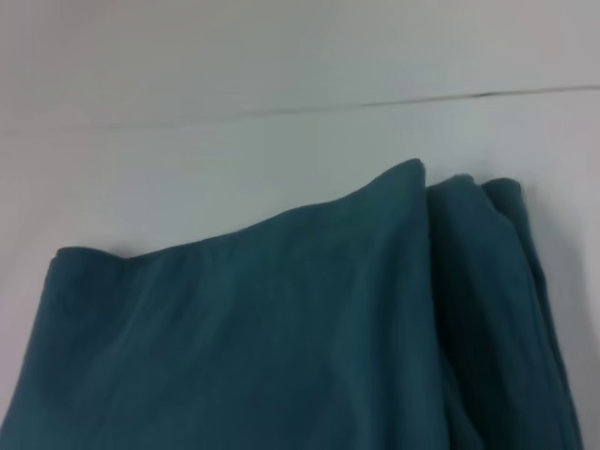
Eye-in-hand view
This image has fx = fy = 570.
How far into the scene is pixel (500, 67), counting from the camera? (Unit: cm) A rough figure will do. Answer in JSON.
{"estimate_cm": 32}
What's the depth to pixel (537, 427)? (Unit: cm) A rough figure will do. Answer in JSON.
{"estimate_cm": 20}
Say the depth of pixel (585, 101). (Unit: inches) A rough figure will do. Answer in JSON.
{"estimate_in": 11}
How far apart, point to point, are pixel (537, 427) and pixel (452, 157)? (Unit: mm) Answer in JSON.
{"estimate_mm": 150}
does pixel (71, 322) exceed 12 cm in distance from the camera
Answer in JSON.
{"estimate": true}
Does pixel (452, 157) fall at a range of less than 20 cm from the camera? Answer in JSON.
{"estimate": false}
